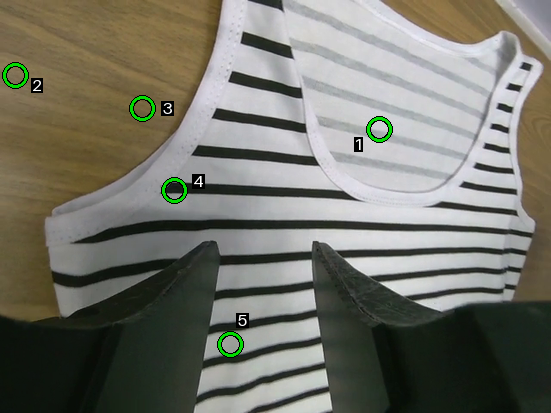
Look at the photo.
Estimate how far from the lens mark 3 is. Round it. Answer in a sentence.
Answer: It's 14 centimeters away.
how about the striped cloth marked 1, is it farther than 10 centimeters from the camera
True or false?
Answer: True.
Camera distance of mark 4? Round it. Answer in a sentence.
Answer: The camera is 16 centimeters from mark 4.
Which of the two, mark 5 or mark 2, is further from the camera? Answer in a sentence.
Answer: Mark 5 is further.
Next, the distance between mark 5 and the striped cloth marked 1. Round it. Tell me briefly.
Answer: Roughly 16 centimeters.
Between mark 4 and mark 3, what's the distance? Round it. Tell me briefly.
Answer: About 4 centimeters, straight-line.
